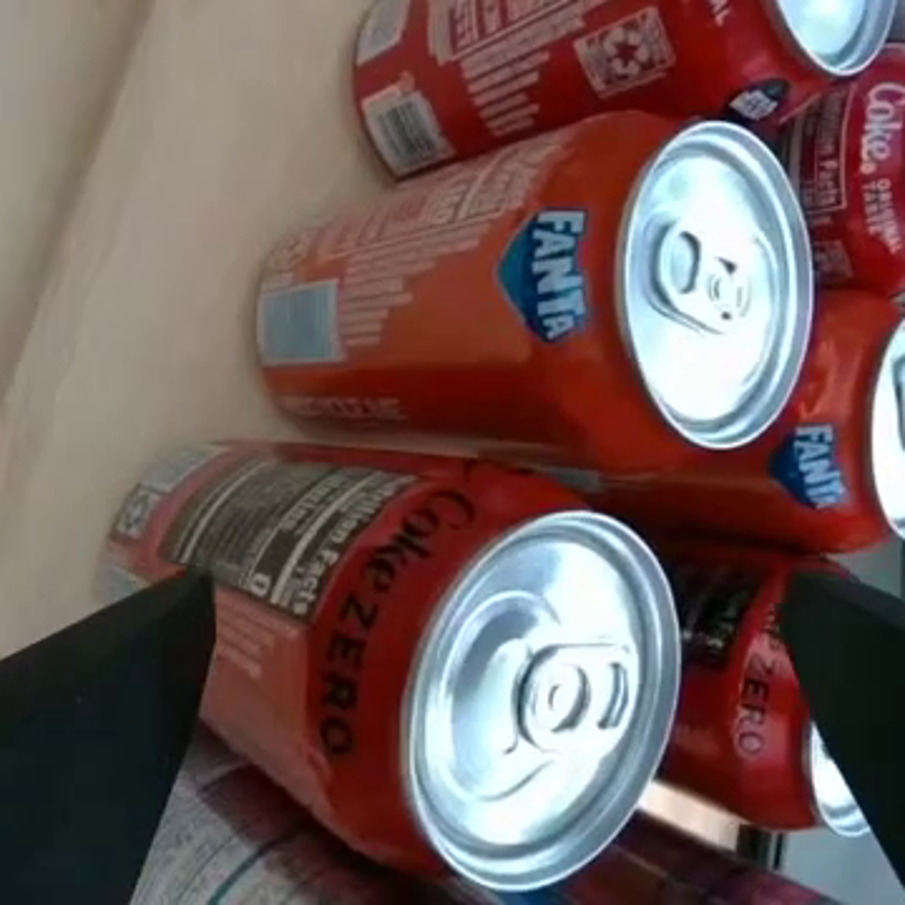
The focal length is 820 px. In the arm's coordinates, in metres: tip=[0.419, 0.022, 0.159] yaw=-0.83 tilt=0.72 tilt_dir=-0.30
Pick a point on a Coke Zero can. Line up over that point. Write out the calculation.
Coke Zero can: at (451, 659)
Where the gripper would land: (505, 595)
Gap right in the picture ~ -0.010 m
Gap up in the picture ~ -0.008 m
Picture right, in the arm's axes = (cos(yaw), sin(yaw)) = (cos(-0.83), sin(-0.83)) = (0.675, -0.738)
Picture up, in the arm's axes = (-sin(yaw), cos(yaw)) = (0.738, 0.675)
Move = gap right * picture right + gap up * picture up = -0.010 * (0.675, -0.738) + (-0.008) * (0.738, 0.675) = (-0.013, 0.002) m
Goal = tip + move = (0.419, 0.022) + (-0.013, 0.002) = (0.406, 0.024) m
Length of the move = sqrt((-0.013)**2 + 0.002**2) = 0.013 m
Lined up to begin with (within 0.02 m)? 0.013 < 0.02, so yes
